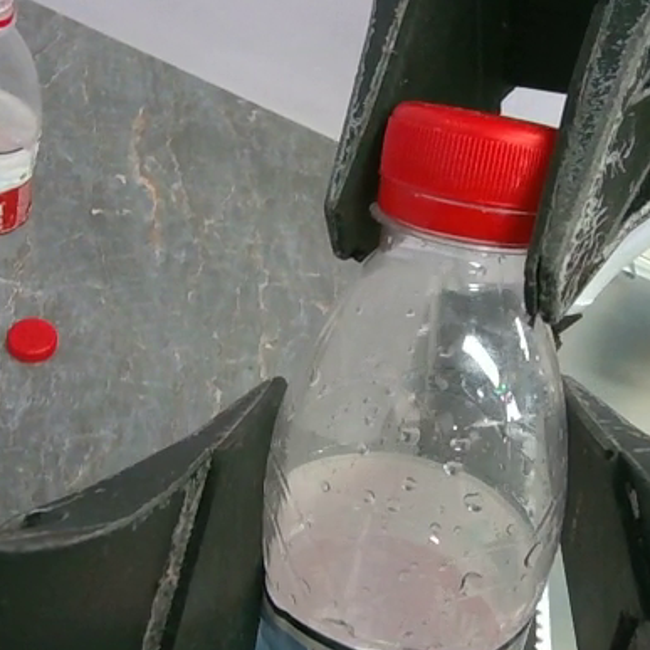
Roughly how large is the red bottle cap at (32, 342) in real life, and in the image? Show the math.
Physical span ≈ 3.2 cm
Opposite edges: (32, 318), (32, 361)
Apparent span = 361 − 318 = 43 px
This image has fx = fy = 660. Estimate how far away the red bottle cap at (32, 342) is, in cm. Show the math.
Distance = focal length × physical span / apparent span = 660 × 3.2 / 43 = 49.1 cm
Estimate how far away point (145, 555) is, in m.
0.072
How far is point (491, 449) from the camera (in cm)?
10.4
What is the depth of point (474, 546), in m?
0.104
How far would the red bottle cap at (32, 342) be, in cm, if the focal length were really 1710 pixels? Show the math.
Distance = focal length × physical span / apparent span = 1710 × 3.2 / 43 = 127.3 cm
